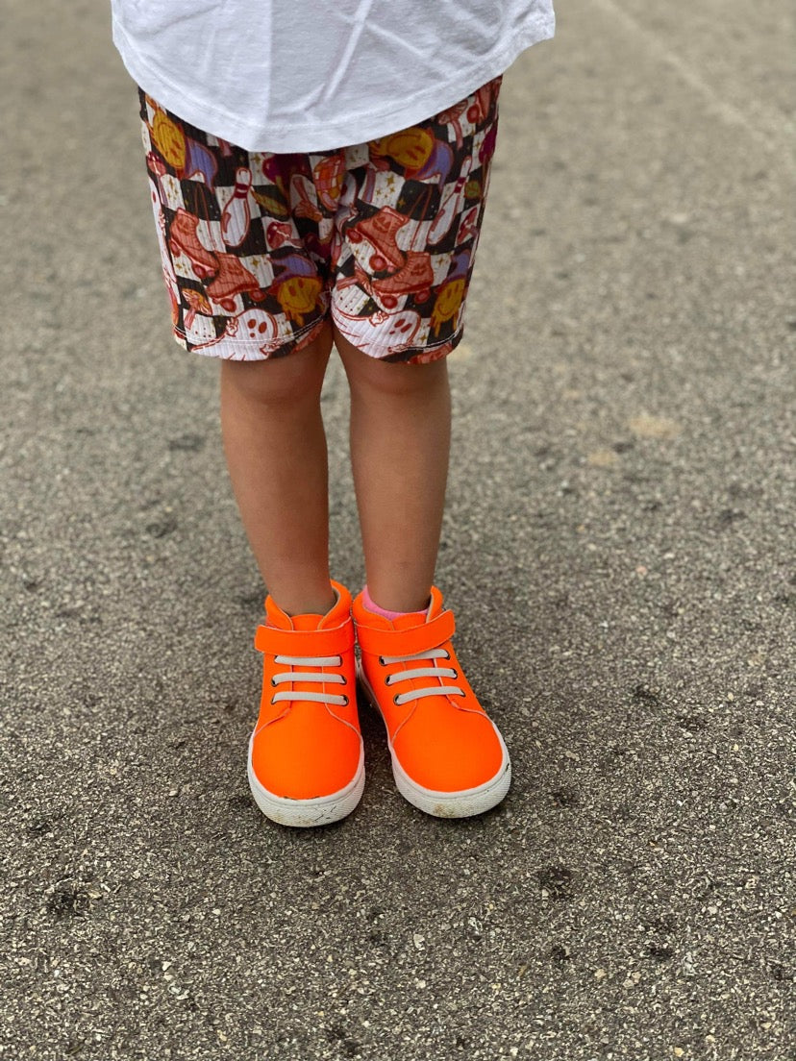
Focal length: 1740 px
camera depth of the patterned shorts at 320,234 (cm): 98
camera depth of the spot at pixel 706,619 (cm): 122
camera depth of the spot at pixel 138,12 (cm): 93
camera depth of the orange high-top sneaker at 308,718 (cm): 110
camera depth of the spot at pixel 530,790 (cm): 110
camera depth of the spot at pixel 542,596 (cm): 126
